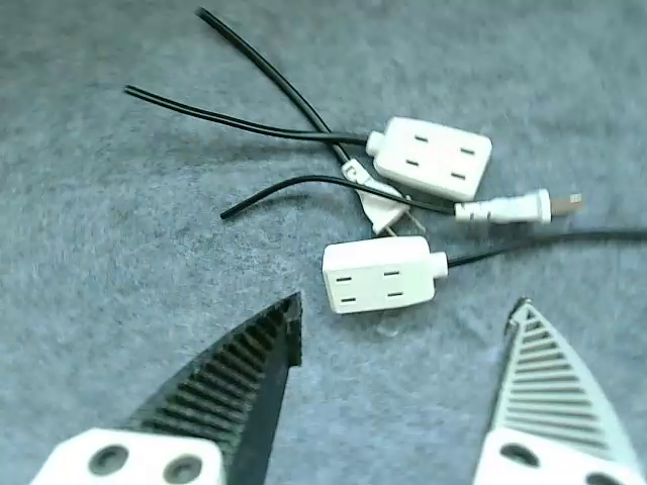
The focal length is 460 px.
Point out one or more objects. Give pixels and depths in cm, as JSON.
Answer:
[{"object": "loose two-prong plug", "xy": [516, 207], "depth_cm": 22.0}, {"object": "white outlet socket", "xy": [383, 276], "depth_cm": 22.9}, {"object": "small white plug", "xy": [384, 207], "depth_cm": 23.4}]

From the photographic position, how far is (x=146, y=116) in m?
0.28

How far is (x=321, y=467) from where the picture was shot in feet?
0.76

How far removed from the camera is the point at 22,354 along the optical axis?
0.28 metres

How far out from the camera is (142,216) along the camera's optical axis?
0.27 meters

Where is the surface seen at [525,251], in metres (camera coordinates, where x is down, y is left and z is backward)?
(0.004, -0.101, -0.229)

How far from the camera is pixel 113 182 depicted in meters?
0.27

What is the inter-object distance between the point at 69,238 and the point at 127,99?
0.301 ft

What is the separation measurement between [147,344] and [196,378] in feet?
0.59

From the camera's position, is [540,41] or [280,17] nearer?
[540,41]

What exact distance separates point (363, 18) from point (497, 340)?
184 millimetres

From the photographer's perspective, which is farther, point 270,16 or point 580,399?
point 270,16

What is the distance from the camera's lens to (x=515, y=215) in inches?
8.67

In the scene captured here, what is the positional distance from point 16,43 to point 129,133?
0.12 meters

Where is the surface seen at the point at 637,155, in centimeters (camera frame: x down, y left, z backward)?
(-4.1, -14.5, -21.1)

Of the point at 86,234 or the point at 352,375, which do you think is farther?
the point at 86,234

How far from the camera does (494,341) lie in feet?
0.74

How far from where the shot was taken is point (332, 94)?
0.819 feet
